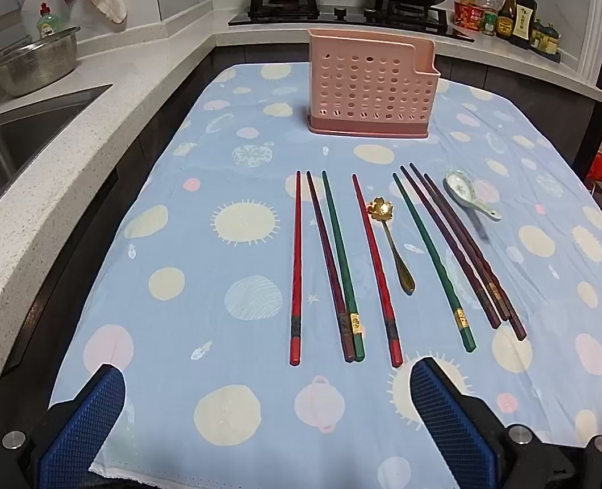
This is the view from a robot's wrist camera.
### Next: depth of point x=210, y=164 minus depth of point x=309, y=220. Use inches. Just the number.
2.4

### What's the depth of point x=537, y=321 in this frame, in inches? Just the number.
10.6

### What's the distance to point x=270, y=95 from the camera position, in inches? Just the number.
22.8

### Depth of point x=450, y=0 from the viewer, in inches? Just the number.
44.0

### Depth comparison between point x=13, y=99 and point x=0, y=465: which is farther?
point x=13, y=99

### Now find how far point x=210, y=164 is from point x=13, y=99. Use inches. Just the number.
26.7

